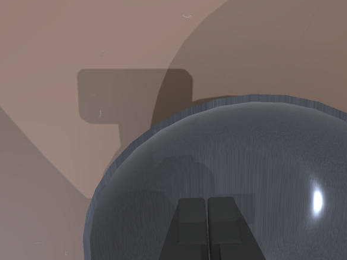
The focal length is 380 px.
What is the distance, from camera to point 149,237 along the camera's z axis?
0.205 m

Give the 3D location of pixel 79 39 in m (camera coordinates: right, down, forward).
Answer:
(-0.044, -0.042, 0.178)

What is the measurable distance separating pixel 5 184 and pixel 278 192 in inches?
5.74

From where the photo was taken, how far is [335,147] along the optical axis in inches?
6.87

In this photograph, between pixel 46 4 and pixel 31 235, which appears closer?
pixel 46 4

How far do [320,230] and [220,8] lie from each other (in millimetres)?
127

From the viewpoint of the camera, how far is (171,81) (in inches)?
7.31

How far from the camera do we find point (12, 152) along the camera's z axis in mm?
199

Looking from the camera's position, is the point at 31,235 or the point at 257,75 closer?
the point at 257,75

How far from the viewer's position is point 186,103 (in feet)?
0.623

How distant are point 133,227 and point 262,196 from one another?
70mm

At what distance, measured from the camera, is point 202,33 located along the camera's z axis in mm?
177

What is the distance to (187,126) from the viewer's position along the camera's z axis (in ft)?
0.560

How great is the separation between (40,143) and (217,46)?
0.333 feet

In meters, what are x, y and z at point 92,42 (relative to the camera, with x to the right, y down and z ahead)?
(-0.038, -0.041, 0.178)

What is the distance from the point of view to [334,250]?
20.1cm
